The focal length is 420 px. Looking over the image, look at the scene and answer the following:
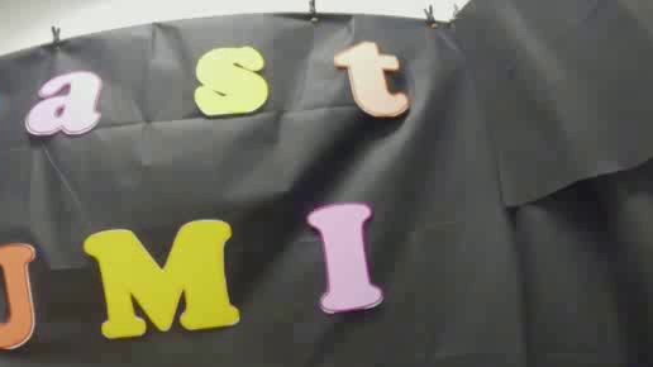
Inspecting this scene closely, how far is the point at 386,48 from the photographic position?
50.42 inches

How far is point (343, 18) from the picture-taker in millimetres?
1326

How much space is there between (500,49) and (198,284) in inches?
45.27

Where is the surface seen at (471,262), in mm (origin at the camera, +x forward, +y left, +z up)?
(1036, -397, -226)

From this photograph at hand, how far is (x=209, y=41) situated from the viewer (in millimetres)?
1166

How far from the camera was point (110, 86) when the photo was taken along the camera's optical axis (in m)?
1.037

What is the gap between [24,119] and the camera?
933 millimetres

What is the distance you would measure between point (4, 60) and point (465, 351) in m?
1.762

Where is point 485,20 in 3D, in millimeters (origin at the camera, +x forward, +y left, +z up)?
(1159, -523, 624)

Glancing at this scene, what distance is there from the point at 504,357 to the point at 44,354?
1239mm

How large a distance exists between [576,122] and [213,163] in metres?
0.917

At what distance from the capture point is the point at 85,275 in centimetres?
86.8

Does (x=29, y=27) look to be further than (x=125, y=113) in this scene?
Yes

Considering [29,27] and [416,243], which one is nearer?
[416,243]

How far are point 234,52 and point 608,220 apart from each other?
3.629 feet

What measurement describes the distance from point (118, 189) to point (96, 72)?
0.443 meters

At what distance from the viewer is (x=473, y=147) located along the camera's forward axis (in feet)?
3.839

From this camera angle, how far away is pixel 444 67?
1283mm

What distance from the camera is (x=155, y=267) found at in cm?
92.0

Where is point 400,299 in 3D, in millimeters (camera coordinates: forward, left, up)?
(995, -196, -330)

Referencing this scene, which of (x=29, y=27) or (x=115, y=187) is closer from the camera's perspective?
(x=115, y=187)
